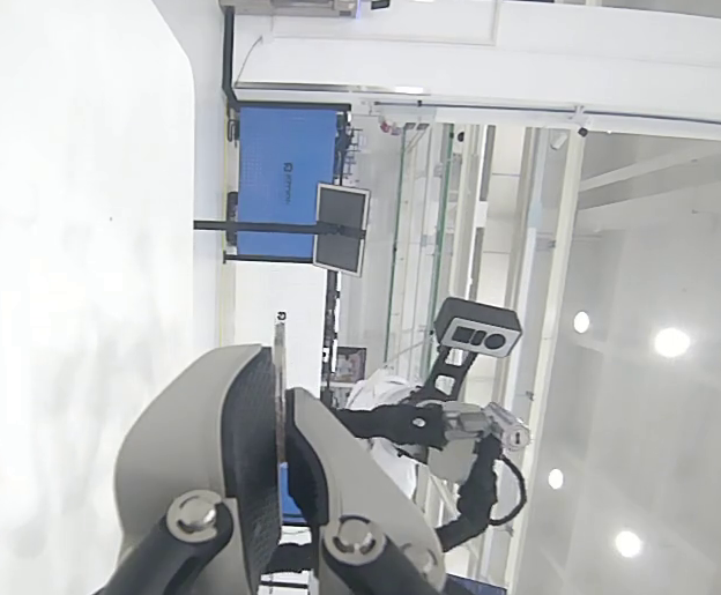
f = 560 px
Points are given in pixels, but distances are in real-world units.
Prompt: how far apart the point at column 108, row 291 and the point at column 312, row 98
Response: Straight line: 4.34 metres.

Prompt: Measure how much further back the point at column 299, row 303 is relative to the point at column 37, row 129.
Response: 4.30 metres.

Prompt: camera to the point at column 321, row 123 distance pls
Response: It's about 4.58 metres away.

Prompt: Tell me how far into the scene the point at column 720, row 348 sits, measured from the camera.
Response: It's roughly 4.63 metres from the lens.

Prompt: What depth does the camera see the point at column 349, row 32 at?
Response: 4.38 metres, roughly.

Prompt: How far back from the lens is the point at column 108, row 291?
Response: About 0.48 metres.

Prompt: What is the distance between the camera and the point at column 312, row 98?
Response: It's 4.54 metres away.

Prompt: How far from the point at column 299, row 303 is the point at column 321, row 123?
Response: About 1.42 metres, straight-line.

